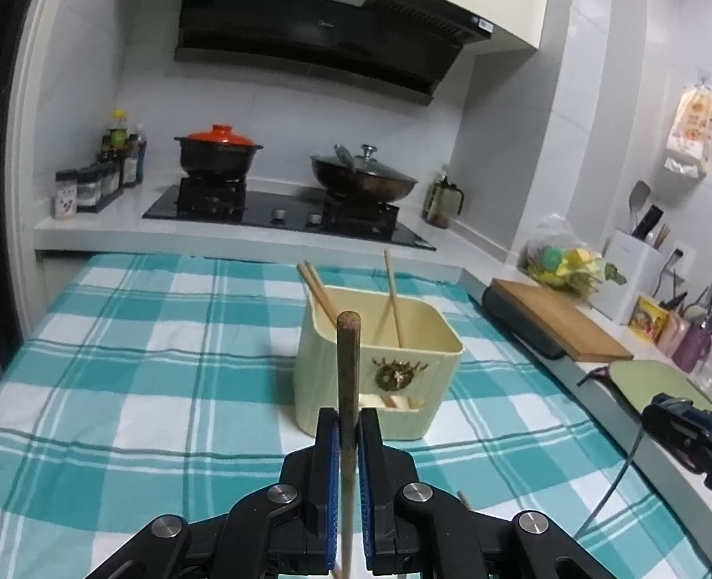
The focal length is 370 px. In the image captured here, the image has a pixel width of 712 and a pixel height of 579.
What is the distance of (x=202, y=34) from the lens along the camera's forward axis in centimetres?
86.2

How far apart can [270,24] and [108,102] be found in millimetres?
544

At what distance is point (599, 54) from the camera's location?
82.7 centimetres

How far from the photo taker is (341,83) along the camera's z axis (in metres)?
1.16

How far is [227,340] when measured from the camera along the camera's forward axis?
0.49 meters

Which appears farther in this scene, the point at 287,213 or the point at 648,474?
the point at 287,213

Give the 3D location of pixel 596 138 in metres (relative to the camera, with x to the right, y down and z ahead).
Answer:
(0.748, -0.488, 0.928)

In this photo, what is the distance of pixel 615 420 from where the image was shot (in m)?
0.45

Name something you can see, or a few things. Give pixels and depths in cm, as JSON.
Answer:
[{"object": "teal checked tablecloth", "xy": [135, 407], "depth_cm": 33.4}, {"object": "single wooden chopstick", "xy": [347, 407], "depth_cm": 12.0}]

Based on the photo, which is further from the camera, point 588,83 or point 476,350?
point 588,83

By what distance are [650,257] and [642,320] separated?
0.574 feet

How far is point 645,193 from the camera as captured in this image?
2.860 ft

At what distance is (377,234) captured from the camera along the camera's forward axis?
979 mm

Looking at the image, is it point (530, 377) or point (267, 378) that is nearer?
point (267, 378)

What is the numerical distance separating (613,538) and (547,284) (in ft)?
2.55

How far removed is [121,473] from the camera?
0.26 m

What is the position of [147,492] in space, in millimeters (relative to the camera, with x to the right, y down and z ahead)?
(-181, 171, 251)

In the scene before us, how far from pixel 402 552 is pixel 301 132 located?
1305 millimetres
